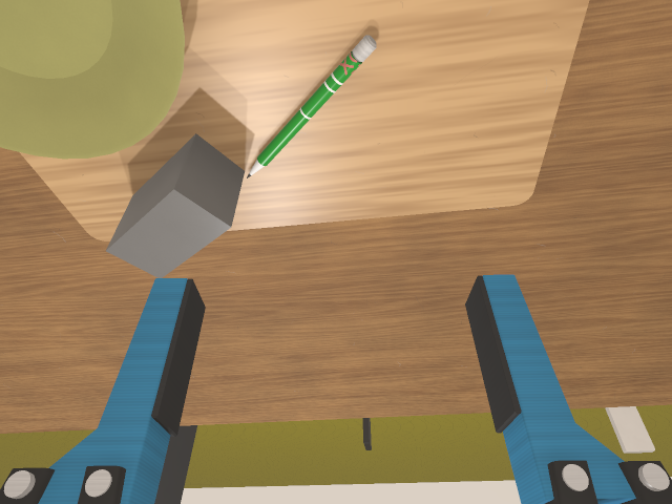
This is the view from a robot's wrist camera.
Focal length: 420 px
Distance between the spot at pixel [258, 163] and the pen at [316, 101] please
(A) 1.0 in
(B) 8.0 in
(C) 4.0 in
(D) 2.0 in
D
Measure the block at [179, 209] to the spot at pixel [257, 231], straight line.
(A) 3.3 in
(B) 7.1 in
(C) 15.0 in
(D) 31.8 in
A
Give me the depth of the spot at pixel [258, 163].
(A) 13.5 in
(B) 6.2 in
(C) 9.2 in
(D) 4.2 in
C
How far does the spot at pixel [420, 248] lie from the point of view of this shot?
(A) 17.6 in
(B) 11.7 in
B
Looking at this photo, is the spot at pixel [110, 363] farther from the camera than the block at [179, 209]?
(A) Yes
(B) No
A
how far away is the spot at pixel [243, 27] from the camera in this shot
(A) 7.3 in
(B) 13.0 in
A
